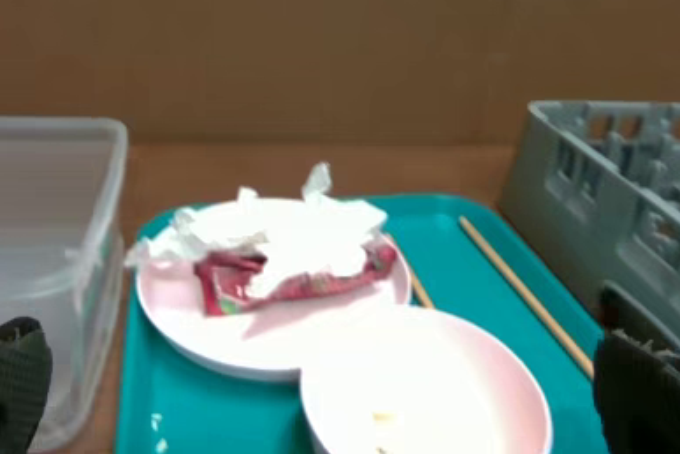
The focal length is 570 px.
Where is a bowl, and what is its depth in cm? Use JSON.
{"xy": [426, 391], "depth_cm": 32.5}
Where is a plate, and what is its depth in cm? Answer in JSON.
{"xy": [269, 336], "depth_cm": 36.2}
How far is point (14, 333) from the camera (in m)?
0.086
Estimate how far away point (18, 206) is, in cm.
41.5
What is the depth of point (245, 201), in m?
0.463
